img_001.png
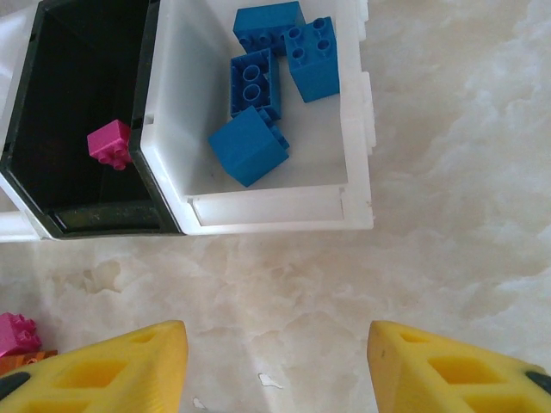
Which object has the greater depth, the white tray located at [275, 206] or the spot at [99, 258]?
The spot at [99, 258].
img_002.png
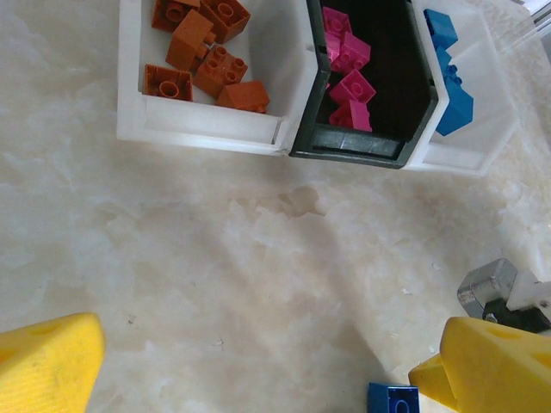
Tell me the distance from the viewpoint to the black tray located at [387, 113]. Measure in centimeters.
Approx. 31.9 cm.
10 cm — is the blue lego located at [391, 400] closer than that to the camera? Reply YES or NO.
NO.
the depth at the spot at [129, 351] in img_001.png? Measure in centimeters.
Approx. 7.2 cm.
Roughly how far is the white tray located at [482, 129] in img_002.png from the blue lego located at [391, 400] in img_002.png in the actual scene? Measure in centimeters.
Approx. 28.7 cm.
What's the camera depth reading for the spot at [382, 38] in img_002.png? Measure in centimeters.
Approx. 32.5 cm.
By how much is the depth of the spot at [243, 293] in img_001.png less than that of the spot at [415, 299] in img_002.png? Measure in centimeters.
7.8 cm.
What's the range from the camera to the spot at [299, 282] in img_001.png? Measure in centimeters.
Approx. 22.0 cm.
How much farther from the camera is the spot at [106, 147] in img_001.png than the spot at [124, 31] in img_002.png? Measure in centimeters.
8.7 cm.
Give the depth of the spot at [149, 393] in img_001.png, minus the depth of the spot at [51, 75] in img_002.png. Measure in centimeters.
-15.8 cm.
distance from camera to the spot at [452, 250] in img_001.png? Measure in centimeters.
Approx. 19.4 cm.
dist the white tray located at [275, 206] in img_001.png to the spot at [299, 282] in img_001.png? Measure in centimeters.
Approx. 5.8 cm.
